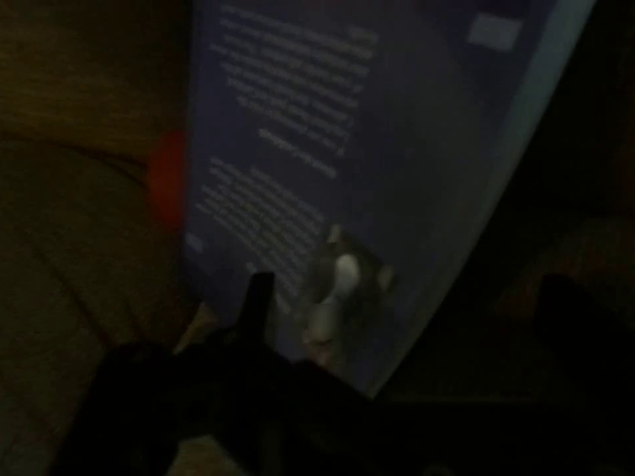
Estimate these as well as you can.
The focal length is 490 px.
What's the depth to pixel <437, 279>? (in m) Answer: About 0.156 m from the camera.
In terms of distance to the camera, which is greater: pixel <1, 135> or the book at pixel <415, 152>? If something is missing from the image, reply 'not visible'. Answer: Pixel <1, 135>, it's more distant.
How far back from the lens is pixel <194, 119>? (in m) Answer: The depth is 0.239 m.
